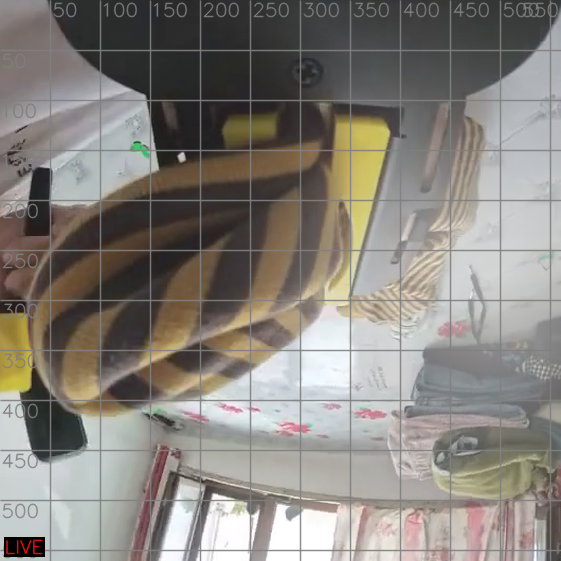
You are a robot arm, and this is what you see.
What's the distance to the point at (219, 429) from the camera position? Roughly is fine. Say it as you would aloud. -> two hundred fifty-four centimetres
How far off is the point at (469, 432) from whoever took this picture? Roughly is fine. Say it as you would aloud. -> sixty-eight centimetres
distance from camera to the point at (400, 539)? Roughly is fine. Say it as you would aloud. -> one hundred forty-eight centimetres
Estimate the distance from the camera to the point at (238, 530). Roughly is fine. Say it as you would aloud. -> two hundred twenty centimetres
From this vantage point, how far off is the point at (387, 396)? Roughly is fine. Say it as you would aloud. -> one hundred twenty-eight centimetres
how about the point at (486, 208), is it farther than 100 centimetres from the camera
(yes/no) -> no
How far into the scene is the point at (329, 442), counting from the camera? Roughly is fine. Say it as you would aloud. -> two hundred eleven centimetres
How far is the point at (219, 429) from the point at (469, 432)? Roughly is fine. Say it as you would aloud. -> two hundred thirty-seven centimetres
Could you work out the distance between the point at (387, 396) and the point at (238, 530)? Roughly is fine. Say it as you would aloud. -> two hundred twenty-four centimetres
